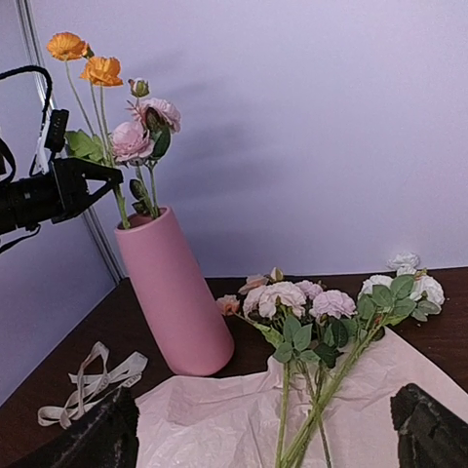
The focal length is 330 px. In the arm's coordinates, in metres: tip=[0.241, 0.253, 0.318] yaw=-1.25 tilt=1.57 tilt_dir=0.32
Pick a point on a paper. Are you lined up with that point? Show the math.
Paper: at (198, 423)
Going straight down, the gripper lands: below the picture
Offset right in the picture: about -0.157 m
Offset up in the picture: about 0.182 m
Picture right, in the arm's axes = (cos(yaw), sin(yaw)) = (cos(-1.25), sin(-1.25)) = (0.315, -0.949)
Picture up, in the arm's axes = (-sin(yaw), cos(yaw)) = (0.949, 0.315)
Move = offset right * picture right + offset up * picture up = -0.157 * (0.315, -0.949) + 0.182 * (0.949, 0.315) = (0.123, 0.206) m
Target = tip + move = (0.241, 0.253) + (0.123, 0.206) = (0.364, 0.459) m
Length of the move = sqrt(0.123^2 + 0.206^2) = 0.240 m
Lined up (within 0.02 m)? 0.240 >= 0.02, so no
